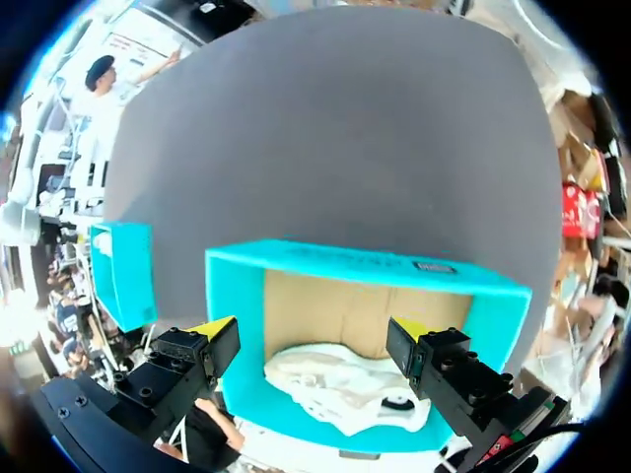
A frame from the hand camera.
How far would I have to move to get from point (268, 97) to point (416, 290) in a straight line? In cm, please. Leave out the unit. 44.0
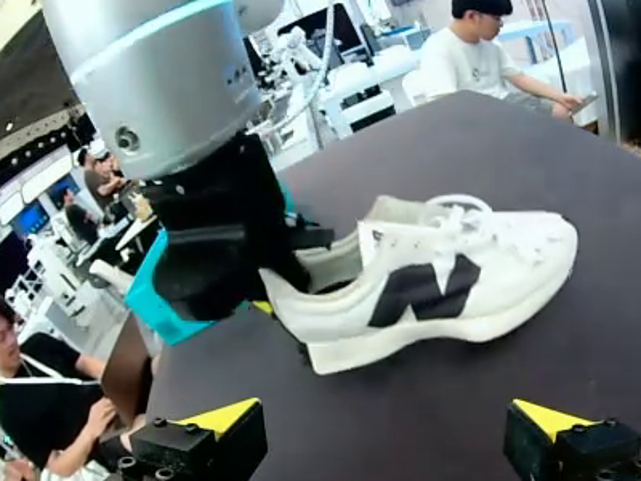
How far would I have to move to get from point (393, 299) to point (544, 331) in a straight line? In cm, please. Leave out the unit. 17.2
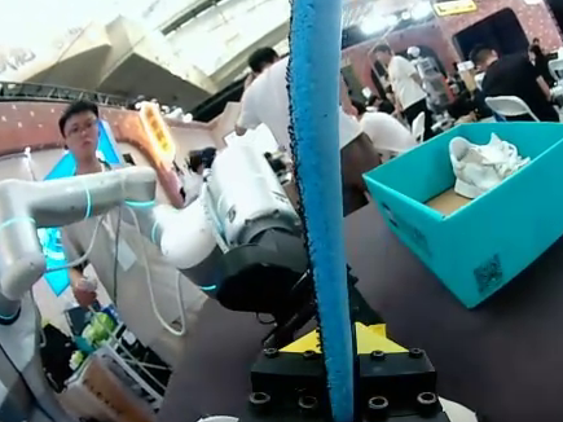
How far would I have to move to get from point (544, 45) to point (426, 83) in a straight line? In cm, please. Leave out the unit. 294.8
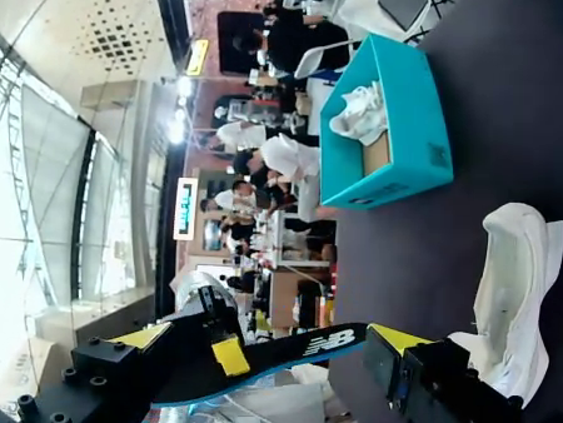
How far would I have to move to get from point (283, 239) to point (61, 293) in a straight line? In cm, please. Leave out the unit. 463.8
